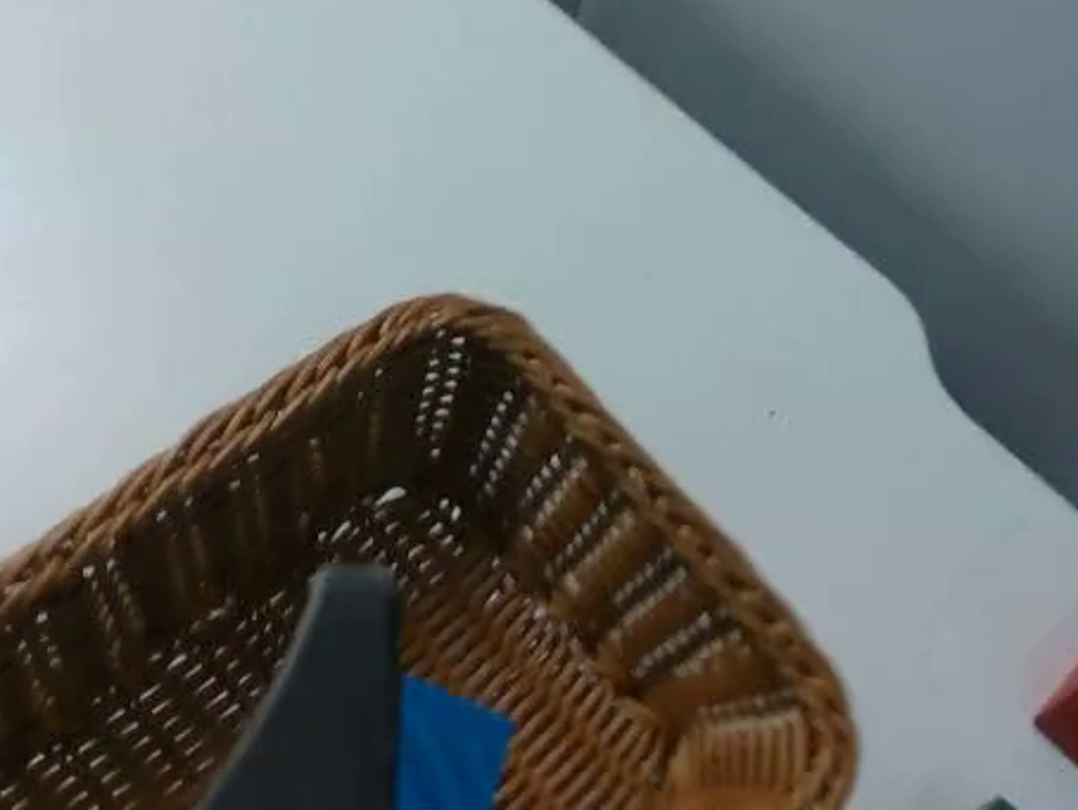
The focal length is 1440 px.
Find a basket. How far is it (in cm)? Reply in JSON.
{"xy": [573, 500], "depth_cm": 49.9}
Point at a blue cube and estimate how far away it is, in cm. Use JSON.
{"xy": [442, 739], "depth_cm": 37.2}
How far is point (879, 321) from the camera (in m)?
0.650
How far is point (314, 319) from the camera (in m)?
0.629
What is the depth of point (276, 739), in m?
0.088
